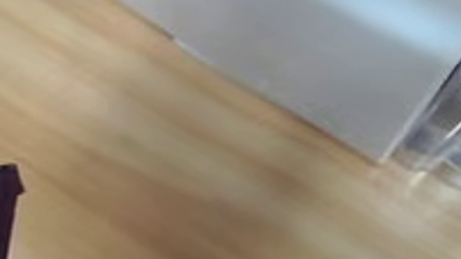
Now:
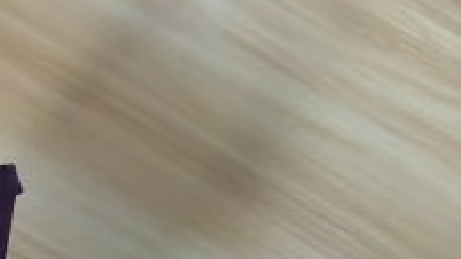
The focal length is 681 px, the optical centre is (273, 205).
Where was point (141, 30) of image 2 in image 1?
out of view
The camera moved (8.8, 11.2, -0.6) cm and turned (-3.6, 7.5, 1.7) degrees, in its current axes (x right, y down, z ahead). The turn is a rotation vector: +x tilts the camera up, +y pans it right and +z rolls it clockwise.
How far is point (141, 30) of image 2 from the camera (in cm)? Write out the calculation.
In image 1: out of view, so can't triangulate
Estimated depth ~ 34.8 cm
